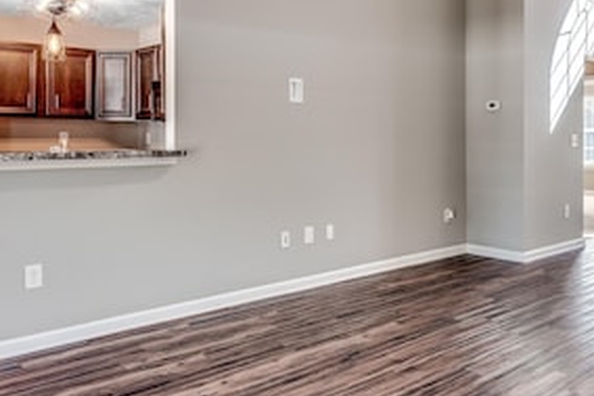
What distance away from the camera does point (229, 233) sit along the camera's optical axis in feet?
14.7

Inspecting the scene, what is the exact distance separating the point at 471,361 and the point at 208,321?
5.75 ft

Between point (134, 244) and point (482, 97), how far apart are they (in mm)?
3643

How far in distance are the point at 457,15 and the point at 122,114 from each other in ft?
12.5

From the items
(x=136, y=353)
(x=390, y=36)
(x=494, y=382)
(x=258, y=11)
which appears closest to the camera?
(x=494, y=382)

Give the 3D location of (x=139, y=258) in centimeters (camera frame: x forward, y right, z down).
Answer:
(411, -99, 37)

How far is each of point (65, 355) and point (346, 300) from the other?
1.88 m

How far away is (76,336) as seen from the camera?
391 centimetres

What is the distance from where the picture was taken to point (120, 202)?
4005mm

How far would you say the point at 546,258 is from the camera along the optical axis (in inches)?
228

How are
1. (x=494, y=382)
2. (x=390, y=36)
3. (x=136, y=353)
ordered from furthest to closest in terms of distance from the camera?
1. (x=390, y=36)
2. (x=136, y=353)
3. (x=494, y=382)

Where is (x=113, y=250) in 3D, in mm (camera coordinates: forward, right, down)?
(4009, -1123, 302)

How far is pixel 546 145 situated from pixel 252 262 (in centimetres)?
323

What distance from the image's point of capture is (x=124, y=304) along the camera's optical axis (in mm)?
4092

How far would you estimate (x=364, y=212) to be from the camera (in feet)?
17.3

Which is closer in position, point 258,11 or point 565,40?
point 258,11

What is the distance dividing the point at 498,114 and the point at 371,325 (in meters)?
2.83

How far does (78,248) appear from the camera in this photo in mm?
3891

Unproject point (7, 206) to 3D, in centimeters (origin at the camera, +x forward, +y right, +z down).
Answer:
(365, -161, 2)

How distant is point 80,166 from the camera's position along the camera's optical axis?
383cm

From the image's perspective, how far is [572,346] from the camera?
11.4 feet

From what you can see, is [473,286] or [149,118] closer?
[473,286]

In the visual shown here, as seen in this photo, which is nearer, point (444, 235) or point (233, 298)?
point (233, 298)
